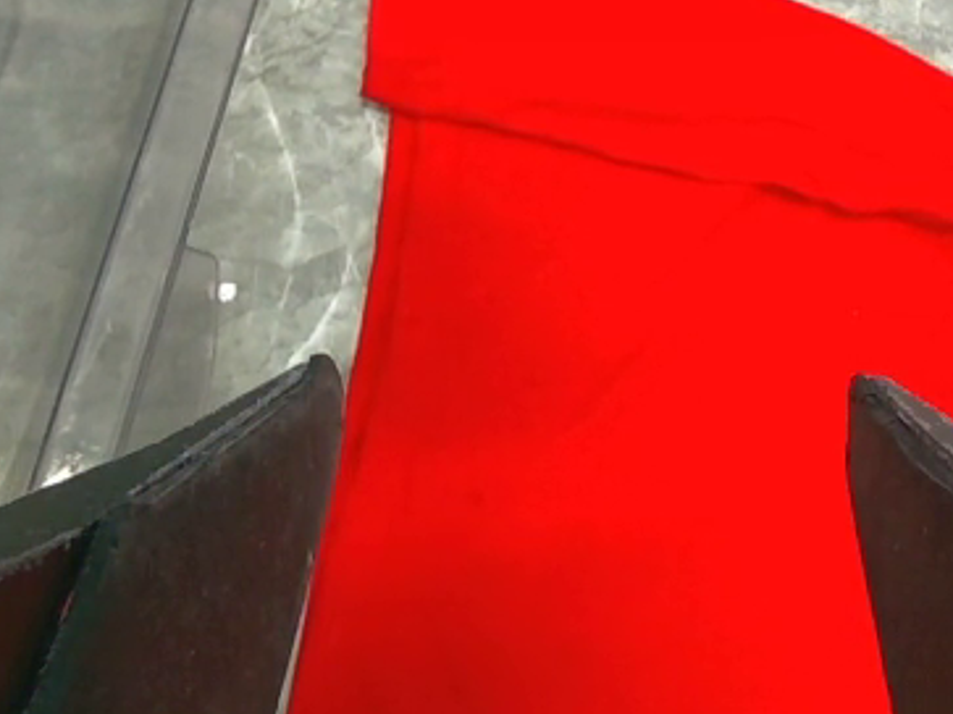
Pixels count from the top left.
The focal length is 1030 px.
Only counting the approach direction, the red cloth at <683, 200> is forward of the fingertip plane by 0.210m.
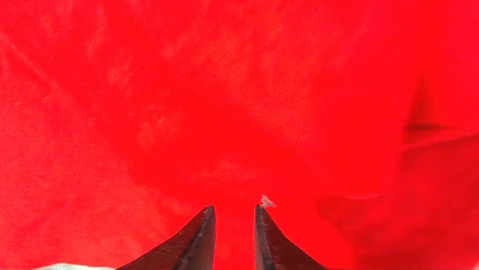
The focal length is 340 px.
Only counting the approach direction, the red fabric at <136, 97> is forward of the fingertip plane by 0.079m.
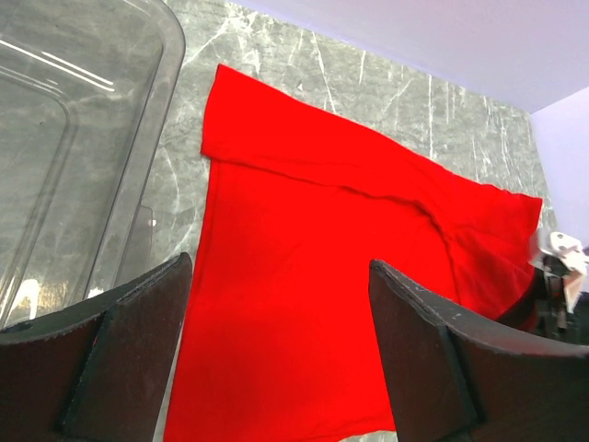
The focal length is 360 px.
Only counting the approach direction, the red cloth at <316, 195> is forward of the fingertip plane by 0.209m.
